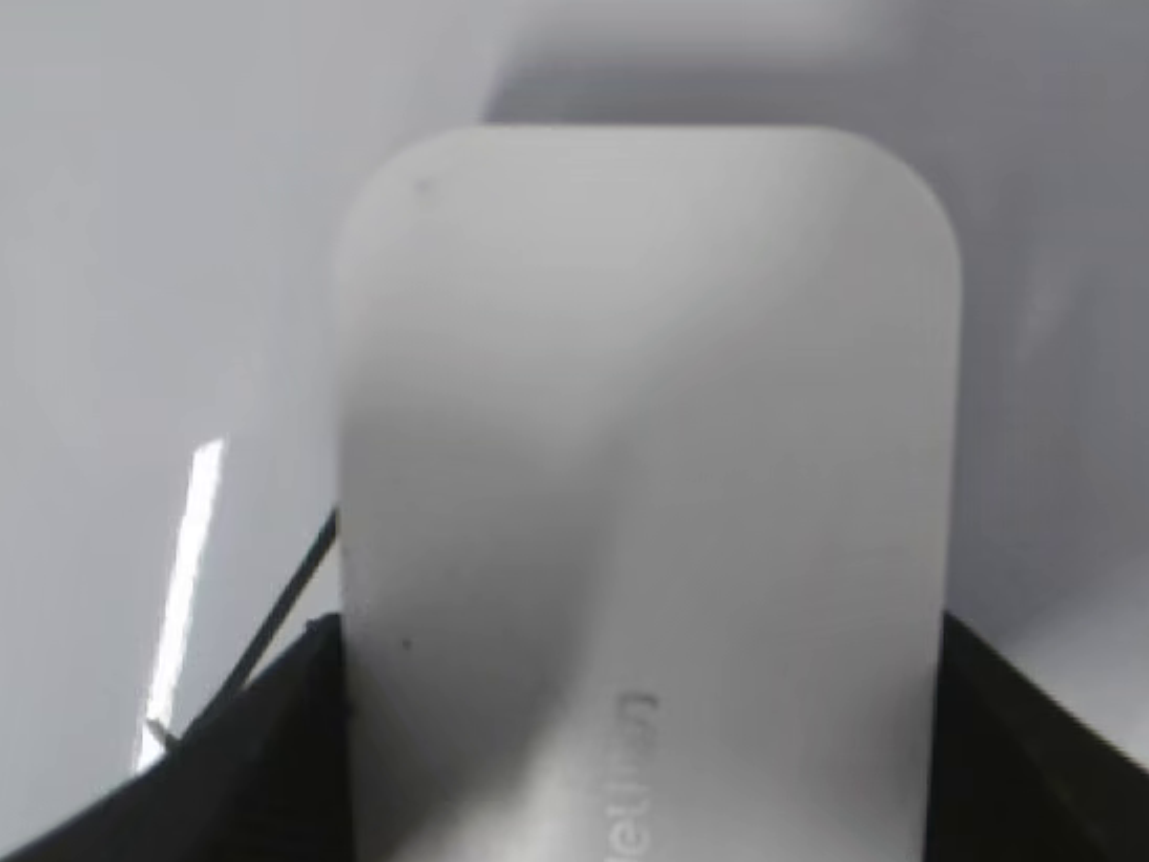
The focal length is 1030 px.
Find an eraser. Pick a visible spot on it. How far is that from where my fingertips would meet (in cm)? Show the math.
Where the fingertips would meet: pixel (632, 675), depth ≈ 12.1 cm
Eraser: pixel (648, 523), depth ≈ 9.8 cm
Forward = object depth − fingertip depth = 9.8 − 12.1 = -2.3 cm
Right of the fingertips ≈ 0.2 cm
Down from the fingertips ≈ -1.9 cm
Straight-line distance = √(forward² + right² + down²) = √((-2.3)² + 0.2² + (-1.9)²) = 3.0 cm
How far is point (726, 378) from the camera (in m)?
0.096
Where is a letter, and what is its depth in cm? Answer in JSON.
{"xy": [630, 829], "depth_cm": 10.4}
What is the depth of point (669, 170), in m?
0.093
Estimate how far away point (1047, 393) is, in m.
0.109
